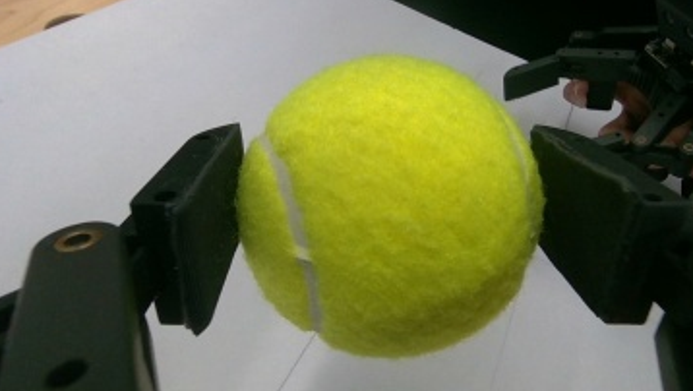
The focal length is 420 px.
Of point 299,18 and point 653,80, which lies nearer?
point 653,80

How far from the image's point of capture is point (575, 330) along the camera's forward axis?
0.248m

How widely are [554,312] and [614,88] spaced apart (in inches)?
6.57

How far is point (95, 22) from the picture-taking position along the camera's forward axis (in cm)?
34.3

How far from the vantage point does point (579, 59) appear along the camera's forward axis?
284mm

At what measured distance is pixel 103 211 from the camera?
23.5 centimetres

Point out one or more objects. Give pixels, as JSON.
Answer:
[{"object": "ball", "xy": [391, 206]}]

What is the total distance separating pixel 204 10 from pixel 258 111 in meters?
0.145

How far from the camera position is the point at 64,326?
0.055m

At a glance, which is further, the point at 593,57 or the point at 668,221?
the point at 593,57

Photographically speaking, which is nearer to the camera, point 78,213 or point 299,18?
point 78,213

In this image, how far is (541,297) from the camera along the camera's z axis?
258 millimetres

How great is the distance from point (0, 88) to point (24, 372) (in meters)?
0.313

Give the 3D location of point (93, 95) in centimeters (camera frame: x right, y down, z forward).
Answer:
(-17.3, -6.8, 29.0)

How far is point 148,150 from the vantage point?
26.9 cm

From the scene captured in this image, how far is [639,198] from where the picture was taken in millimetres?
70

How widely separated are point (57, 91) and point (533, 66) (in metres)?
0.330

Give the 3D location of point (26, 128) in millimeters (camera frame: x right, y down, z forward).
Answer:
(-198, -41, 262)
